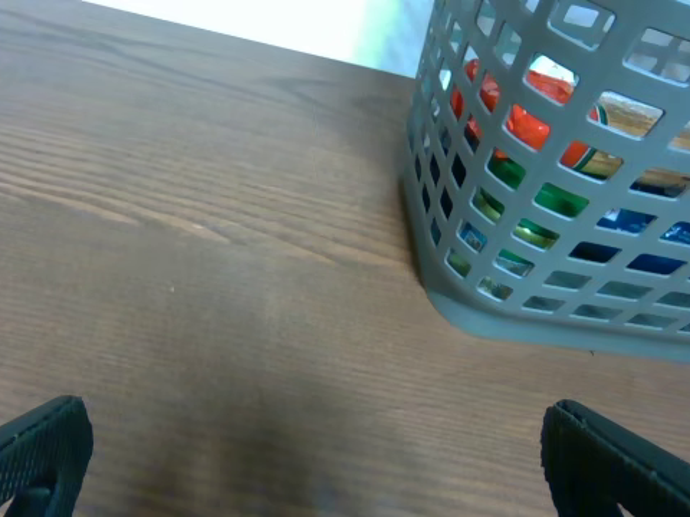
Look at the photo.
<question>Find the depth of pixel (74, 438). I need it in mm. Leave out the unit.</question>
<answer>88</answer>
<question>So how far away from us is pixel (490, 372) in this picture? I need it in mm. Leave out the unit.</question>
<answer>293</answer>
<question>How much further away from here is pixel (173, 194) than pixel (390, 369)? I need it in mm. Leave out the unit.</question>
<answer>54</answer>
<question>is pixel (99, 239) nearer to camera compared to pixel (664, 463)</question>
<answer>No.</answer>
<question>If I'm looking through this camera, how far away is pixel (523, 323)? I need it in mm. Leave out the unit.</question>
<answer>298</answer>
